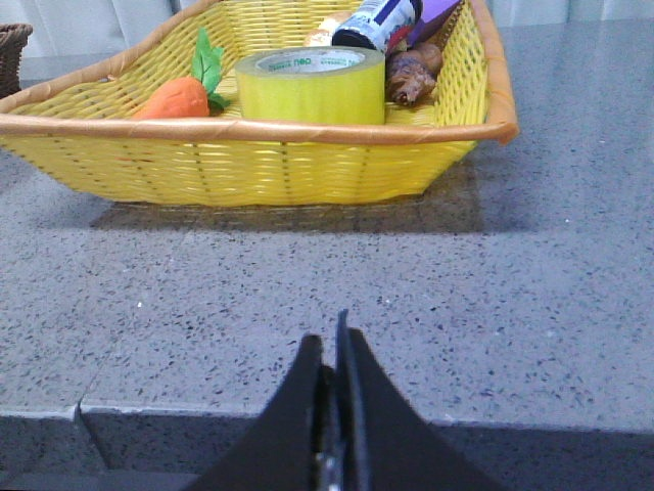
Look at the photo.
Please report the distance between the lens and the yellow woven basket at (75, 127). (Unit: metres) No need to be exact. Approx. 0.25 m.
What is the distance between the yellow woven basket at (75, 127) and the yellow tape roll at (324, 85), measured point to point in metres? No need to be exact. Approx. 0.15 m.
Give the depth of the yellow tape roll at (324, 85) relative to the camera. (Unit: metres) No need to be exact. Approx. 0.33 m.
